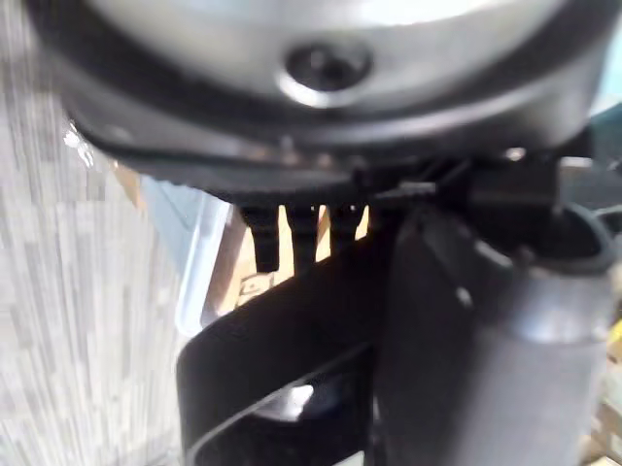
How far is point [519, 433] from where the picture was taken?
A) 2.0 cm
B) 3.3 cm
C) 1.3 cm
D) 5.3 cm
D

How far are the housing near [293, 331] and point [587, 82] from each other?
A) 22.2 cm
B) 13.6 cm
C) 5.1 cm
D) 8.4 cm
D

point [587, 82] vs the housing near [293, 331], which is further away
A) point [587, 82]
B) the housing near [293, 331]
B

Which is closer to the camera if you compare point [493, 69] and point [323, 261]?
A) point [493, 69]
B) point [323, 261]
A

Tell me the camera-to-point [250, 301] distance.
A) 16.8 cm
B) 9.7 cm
B

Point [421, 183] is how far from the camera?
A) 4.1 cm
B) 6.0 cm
B

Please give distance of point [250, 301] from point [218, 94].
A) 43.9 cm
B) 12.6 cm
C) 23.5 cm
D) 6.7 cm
D

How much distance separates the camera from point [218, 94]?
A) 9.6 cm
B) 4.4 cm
B

